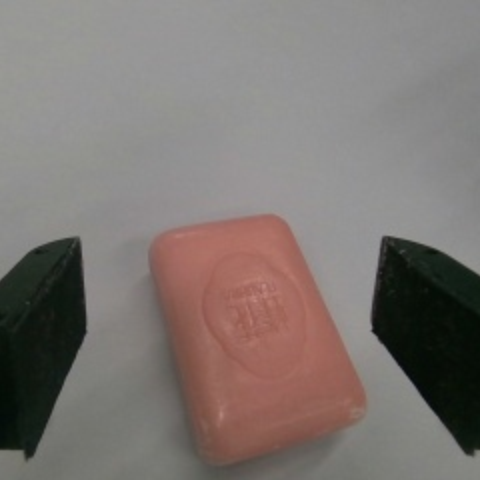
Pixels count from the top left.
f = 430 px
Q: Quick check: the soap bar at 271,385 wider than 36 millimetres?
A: yes
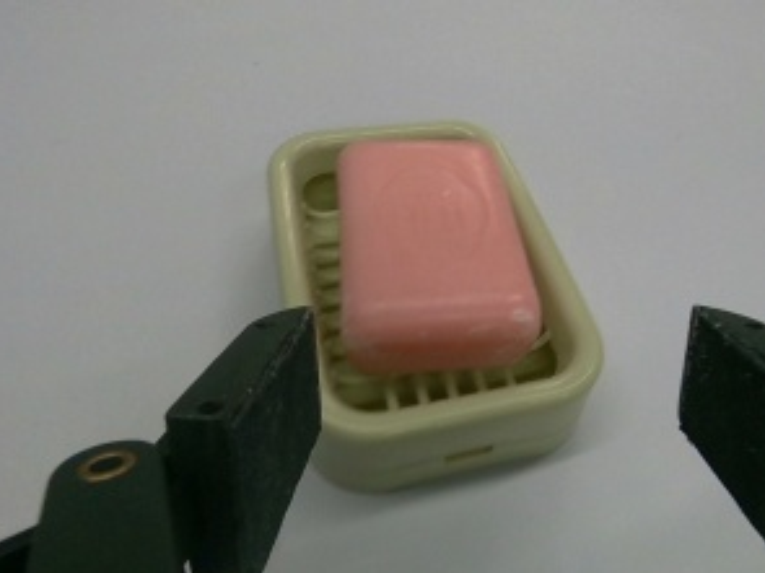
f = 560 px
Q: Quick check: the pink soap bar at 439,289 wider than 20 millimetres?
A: yes
